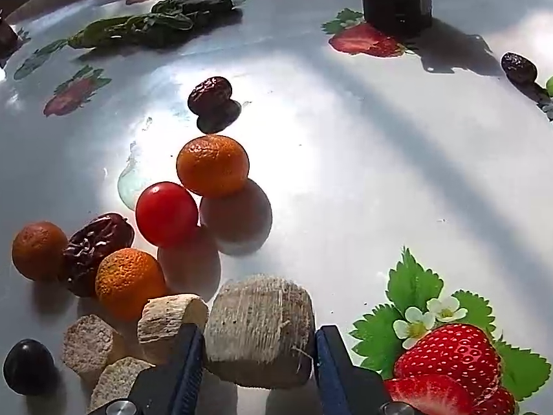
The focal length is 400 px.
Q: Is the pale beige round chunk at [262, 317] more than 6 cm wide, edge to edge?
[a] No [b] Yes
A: a
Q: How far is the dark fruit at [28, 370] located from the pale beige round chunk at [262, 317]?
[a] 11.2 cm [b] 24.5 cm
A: a
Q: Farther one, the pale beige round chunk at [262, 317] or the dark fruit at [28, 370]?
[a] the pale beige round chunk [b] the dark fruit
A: b
